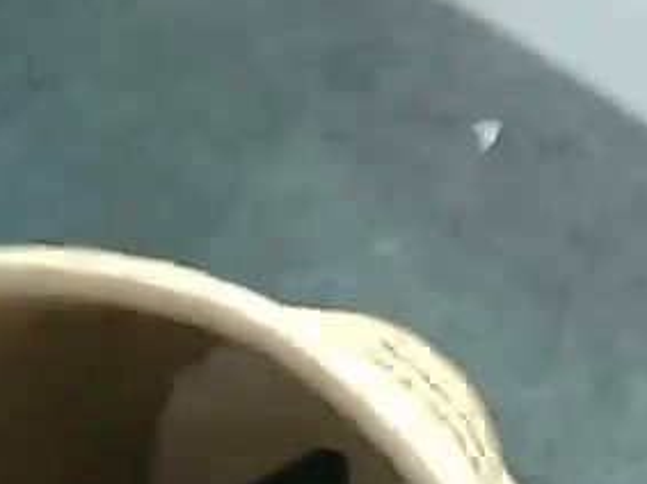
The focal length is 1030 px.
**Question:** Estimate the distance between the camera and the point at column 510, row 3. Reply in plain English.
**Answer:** I'd estimate 425 millimetres.

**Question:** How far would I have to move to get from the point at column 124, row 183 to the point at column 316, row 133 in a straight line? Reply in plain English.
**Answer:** Somewhere around 73 millimetres.

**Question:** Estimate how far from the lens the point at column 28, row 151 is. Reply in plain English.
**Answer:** Roughly 367 millimetres.

